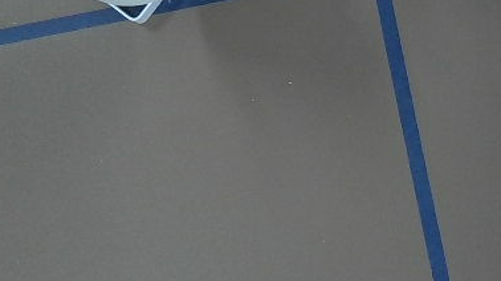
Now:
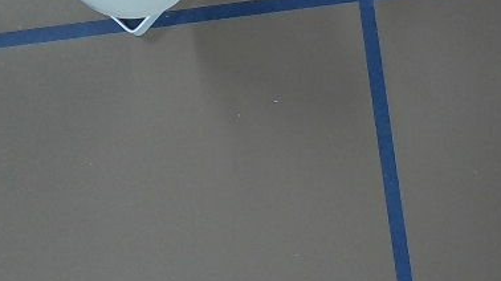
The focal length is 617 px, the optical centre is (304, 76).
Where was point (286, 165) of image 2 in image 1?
[306, 148]
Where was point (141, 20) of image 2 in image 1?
[143, 7]
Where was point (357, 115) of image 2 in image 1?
[376, 92]
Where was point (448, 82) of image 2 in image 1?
[470, 51]
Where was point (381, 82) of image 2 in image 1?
[399, 56]
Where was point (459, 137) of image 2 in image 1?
[484, 107]
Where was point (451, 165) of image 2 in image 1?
[478, 137]
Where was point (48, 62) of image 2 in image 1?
[48, 58]
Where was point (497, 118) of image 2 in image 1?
out of view
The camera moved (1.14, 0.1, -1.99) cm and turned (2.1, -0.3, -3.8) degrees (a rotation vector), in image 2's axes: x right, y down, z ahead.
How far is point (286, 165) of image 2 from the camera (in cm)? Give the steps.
Same point in image 1: (306, 148)
Lens distortion: small
Corrected for the turn = (306, 148) rotated by (-2.1, 0.3, 3.8) degrees = (304, 171)
Disparity in x = 304 - 286 = 18 px
Pixels from centre = 304 - 304 = 0 px
Depth = (focal length · move right - pixels from centre · move ahead) / disparity = (617 · 1.14 - 0 · (-1.99)) / 18 = (703.38 - 0) / 18 = 703.38 / 18 = 39.1 cm
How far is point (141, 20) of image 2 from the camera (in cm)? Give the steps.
Same point in image 1: (143, 7)
Lens distortion: small
Corrected for the turn = (143, 7) rotated by (-2.1, 0.3, 3.8) degrees = (151, 20)
Disparity in x = 151 - 141 = 10 px
Pixels from centre = 151 - 304 = -153 px
Depth = (focal length · move right - pixels from centre · move ahead) / disparity = (617 · 1.14 - (-153) · (-1.99)) / 10 = (703.38 - 304.47) / 10 = 398.91 / 10 = 39.9 cm
